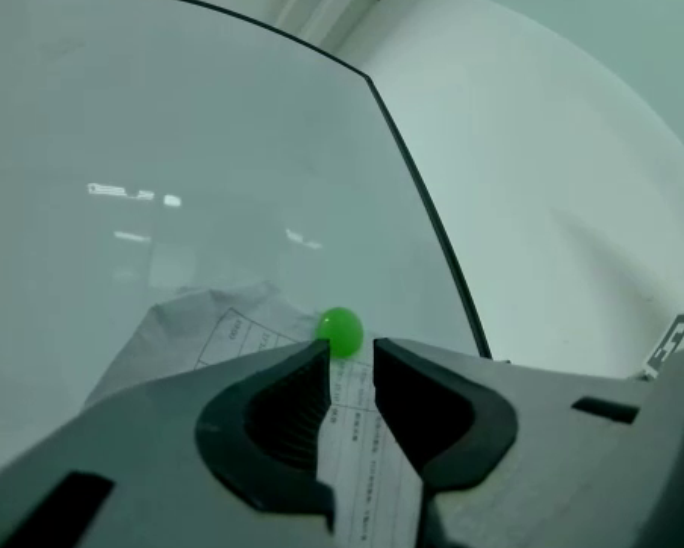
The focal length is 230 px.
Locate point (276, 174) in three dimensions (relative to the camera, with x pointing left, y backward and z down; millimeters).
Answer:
(52, -162, -76)

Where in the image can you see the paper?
[366,482]

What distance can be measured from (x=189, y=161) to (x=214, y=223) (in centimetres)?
5.2

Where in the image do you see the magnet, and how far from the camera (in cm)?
[342, 329], 13.4 cm

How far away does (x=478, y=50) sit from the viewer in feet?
1.769

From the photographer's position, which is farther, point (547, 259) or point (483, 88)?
point (483, 88)

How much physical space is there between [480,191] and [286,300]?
2.492 ft

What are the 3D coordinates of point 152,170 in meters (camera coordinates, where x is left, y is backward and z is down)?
(0.120, -0.110, -0.059)

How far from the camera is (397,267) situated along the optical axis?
7.79 inches

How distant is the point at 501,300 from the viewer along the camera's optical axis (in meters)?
0.609

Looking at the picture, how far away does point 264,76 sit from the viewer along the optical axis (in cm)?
20.0

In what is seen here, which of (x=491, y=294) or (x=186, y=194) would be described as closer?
(x=186, y=194)

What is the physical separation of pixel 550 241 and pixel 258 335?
0.717m

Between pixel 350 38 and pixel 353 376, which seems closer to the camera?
pixel 353 376

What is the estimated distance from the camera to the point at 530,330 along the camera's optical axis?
541 millimetres

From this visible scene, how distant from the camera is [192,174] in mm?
125

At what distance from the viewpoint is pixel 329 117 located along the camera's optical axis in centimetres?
23.6

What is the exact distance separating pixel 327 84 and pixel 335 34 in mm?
2092

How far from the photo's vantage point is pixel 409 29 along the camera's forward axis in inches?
32.23
